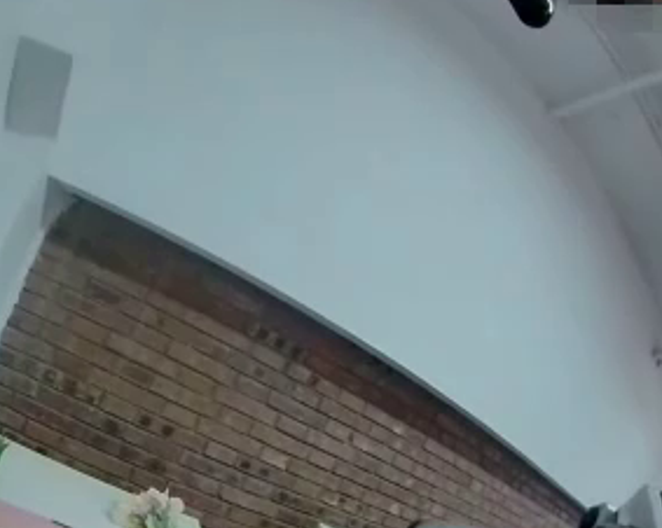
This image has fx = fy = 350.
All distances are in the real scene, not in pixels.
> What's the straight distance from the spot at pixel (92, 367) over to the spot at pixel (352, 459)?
0.988 meters
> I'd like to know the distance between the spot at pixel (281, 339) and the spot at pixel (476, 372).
0.778 meters
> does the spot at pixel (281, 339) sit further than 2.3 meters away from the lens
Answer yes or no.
No
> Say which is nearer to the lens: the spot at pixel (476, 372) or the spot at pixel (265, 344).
The spot at pixel (265, 344)
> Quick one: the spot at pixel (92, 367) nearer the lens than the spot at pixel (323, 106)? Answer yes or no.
Yes
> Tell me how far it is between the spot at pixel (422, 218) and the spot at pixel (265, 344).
0.677 meters
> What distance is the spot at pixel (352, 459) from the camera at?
1.232 meters
